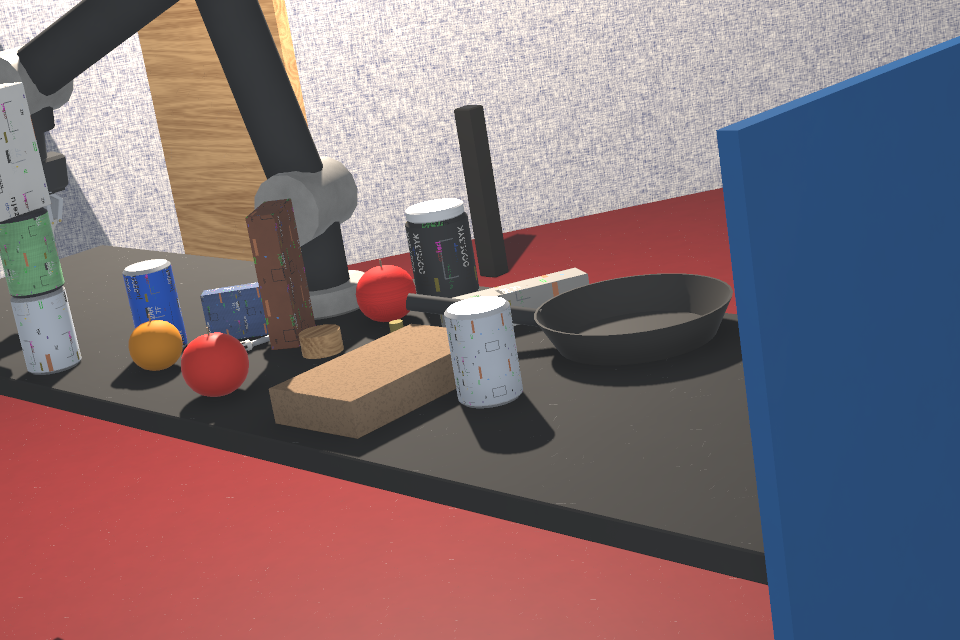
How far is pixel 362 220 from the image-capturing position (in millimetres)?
5271

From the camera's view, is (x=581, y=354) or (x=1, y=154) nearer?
(x=581, y=354)

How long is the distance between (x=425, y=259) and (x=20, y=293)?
546 mm

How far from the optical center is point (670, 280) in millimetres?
2021

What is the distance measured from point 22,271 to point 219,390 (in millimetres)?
384

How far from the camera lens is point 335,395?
1770 millimetres

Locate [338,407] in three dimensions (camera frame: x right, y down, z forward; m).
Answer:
(-0.155, 0.096, 1.758)

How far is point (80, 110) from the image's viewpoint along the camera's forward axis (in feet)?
16.36

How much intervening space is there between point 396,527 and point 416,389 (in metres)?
1.39

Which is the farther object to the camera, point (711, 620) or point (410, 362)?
point (711, 620)

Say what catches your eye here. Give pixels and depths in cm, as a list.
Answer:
- cylinder [321, 341]: 205.8 cm
- can [46, 332]: 217.0 cm

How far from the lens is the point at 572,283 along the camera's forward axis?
2081 millimetres

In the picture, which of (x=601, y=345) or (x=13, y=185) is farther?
(x=13, y=185)

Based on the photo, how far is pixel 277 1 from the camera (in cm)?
363.0

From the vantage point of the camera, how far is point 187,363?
1.95 metres

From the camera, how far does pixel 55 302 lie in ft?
7.12

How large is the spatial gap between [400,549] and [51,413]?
1.54 meters

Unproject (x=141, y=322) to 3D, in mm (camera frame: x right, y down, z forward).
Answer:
(-459, 3, 2177)
